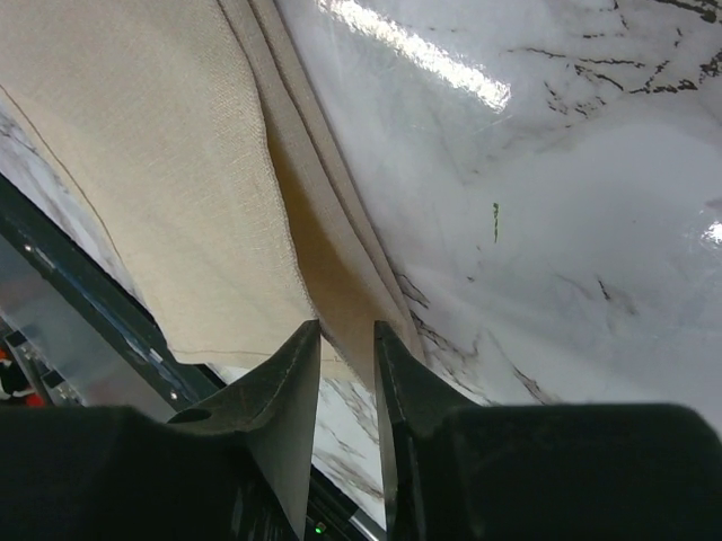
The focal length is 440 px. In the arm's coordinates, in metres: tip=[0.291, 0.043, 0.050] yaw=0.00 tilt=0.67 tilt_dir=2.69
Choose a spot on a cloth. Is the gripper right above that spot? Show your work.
Cloth: at (174, 113)
Going straight down, the gripper lands at: (404, 278)
Error right in the picture: about -0.113 m
Error up in the picture: about 0.050 m
Picture right, in the arm's axes = (cos(yaw), sin(yaw)) = (cos(0.00), sin(0.00)) = (1.000, 0.000)
Picture up, in the arm's axes = (-sin(yaw), cos(yaw)) = (0.000, 1.000)
Move = error right * picture right + error up * picture up = -0.113 * (1.000, 0.000) + 0.050 * (0.000, 1.000) = (-0.113, 0.050) m
Target = tip + move = (0.291, 0.043) + (-0.113, 0.050) = (0.178, 0.093) m
Distance to move = sqrt((-0.113)^2 + 0.050^2) = 0.124 m
Lined up (within 0.02 m)? 0.124 >= 0.02, so no
